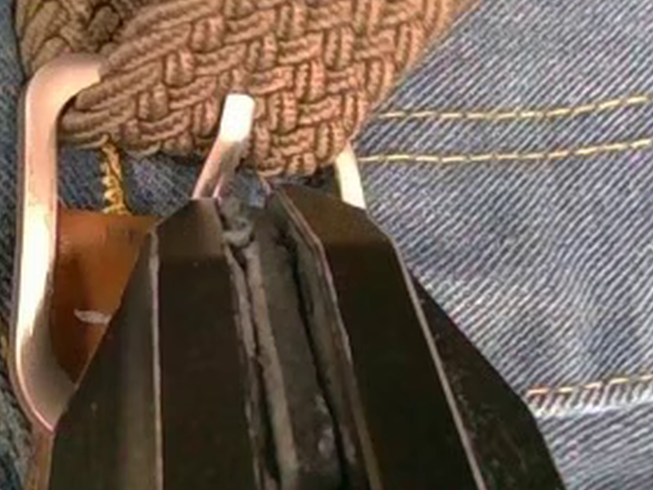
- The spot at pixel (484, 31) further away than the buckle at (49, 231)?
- Yep
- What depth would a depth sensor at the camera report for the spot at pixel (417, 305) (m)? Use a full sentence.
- The spot at pixel (417, 305) is at a depth of 0.072 m.
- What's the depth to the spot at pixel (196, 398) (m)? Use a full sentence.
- Seen from the camera, the spot at pixel (196, 398) lies at a depth of 0.063 m.
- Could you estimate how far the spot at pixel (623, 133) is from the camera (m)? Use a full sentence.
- The z-distance from the camera to the spot at pixel (623, 133) is 0.141 m.
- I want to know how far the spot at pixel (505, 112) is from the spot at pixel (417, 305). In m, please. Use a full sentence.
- From the spot at pixel (505, 112) to the spot at pixel (417, 305) it is 0.068 m.
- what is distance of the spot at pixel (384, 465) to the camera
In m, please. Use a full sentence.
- The picture puts the spot at pixel (384, 465) at a depth of 0.061 m.
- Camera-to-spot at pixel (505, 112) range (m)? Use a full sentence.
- The distance from the camera to the spot at pixel (505, 112) is 0.134 m.
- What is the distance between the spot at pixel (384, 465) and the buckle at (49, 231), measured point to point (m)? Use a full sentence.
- From the spot at pixel (384, 465) to the buckle at (49, 231) it is 0.051 m.
